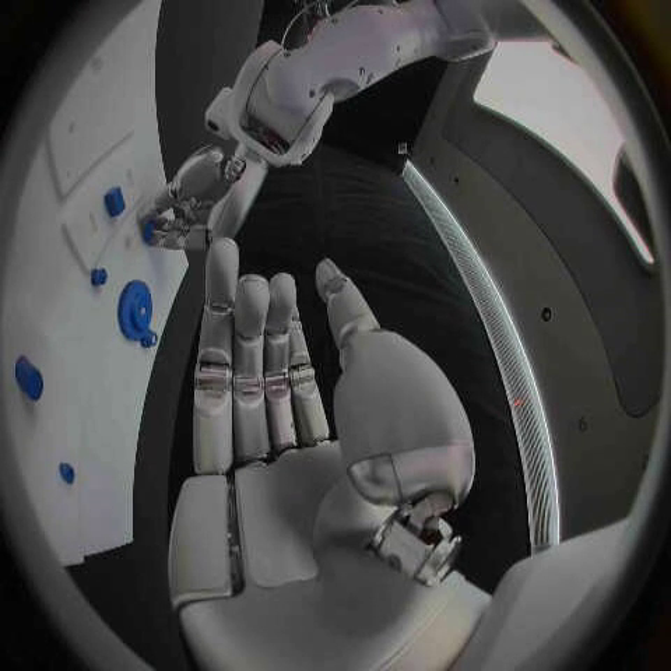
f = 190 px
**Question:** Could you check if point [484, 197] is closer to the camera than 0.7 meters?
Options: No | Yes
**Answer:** No

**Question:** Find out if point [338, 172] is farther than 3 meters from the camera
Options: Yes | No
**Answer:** No

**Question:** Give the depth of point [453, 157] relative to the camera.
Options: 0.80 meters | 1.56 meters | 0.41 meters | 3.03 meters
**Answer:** 1.56 meters

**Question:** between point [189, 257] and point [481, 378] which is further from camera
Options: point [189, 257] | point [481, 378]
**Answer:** point [481, 378]

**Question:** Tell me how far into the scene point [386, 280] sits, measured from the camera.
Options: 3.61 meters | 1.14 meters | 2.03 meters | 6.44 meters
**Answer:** 1.14 meters

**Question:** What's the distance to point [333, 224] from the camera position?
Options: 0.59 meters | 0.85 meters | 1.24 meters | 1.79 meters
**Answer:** 1.24 meters

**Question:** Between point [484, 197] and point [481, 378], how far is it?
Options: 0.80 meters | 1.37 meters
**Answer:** 1.37 meters

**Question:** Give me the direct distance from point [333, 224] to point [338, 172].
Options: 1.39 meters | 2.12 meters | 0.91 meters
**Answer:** 0.91 meters

